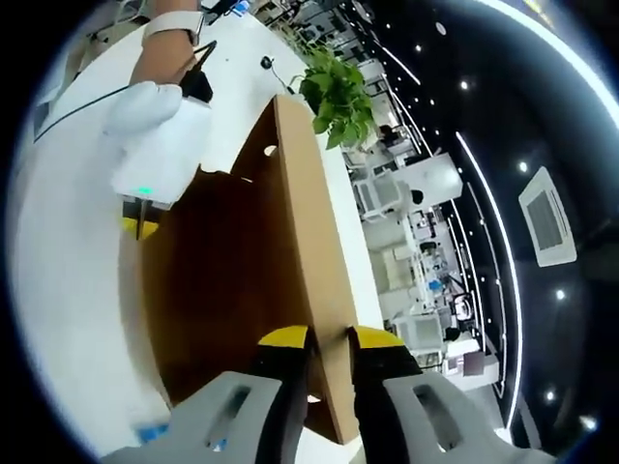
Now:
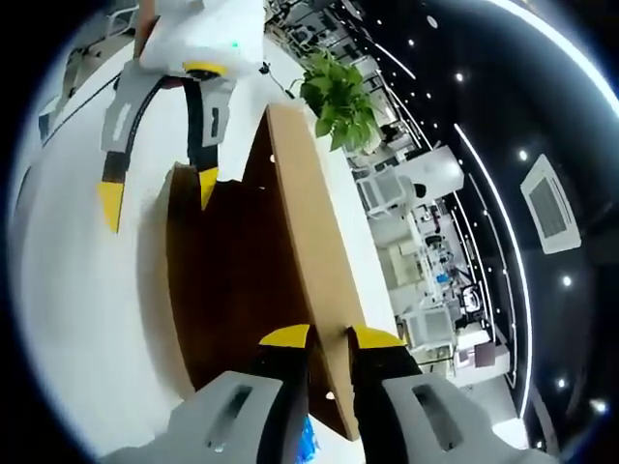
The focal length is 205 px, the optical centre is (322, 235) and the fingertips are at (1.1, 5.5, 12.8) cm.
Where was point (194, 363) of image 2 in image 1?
[174, 363]
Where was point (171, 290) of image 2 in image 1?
[152, 285]
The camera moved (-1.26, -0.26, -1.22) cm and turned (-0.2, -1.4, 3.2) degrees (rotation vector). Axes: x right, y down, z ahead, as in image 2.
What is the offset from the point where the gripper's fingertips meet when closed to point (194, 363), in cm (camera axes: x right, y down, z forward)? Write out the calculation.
Same point in image 1: (174, 363)
Lens distortion: too large to triangulate
Estimated depth ~ 18.8 cm
Right of the camera ~ -16.8 cm
Down from the camera ~ 16.8 cm
Offset = (right, down, depth) - fingertips = (-16.8, 16.8, 18.8) - (1.1, 5.5, 12.8) = (-17.9, 11.3, 6.0) cm
Would closing now pinch that exact spot? no
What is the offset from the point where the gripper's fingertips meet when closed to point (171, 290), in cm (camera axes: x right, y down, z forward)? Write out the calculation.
Same point in image 1: (152, 285)
Lens distortion: too large to triangulate
Estimated depth ~ 20.5 cm
Right of the camera ~ -19.7 cm
Down from the camera ~ 7.1 cm
Offset = (right, down, depth) - fingertips = (-19.7, 7.1, 20.5) - (1.1, 5.5, 12.8) = (-20.8, 1.6, 7.7) cm
Would closing now pinch that exact spot? no
